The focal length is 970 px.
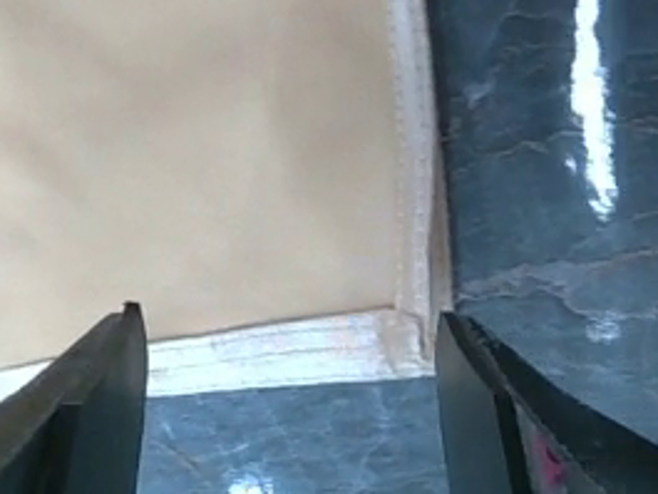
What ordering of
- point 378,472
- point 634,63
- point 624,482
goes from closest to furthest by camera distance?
point 624,482, point 634,63, point 378,472

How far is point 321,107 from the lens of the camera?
0.601 feet

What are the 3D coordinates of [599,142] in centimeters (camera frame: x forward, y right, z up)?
(18.0, 5.0, 1.9)

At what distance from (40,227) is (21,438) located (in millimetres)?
115

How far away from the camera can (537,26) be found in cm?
17.2

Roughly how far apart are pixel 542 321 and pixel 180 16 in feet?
0.307

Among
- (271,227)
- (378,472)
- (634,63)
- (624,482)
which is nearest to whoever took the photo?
(624,482)

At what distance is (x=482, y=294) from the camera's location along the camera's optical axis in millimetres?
197

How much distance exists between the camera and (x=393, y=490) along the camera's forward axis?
223 millimetres

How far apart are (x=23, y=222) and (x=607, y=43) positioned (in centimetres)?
12.2

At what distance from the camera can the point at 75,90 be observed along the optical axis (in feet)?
0.616

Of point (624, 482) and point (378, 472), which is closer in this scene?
point (624, 482)

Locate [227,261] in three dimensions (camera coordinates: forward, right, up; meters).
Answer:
(0.201, -0.021, -0.003)

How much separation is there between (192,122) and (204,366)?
0.056 metres

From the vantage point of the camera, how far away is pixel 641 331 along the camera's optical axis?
0.197 meters

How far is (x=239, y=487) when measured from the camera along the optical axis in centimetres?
22.8

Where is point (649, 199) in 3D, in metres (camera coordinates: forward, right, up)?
(0.184, 0.060, 0.009)

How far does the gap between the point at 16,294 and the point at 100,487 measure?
0.110m

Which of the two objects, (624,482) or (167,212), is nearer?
(624,482)

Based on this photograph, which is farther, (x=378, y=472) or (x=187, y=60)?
(x=378, y=472)

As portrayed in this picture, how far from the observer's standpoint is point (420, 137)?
18.3cm

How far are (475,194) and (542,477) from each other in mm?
104

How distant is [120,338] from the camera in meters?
0.129
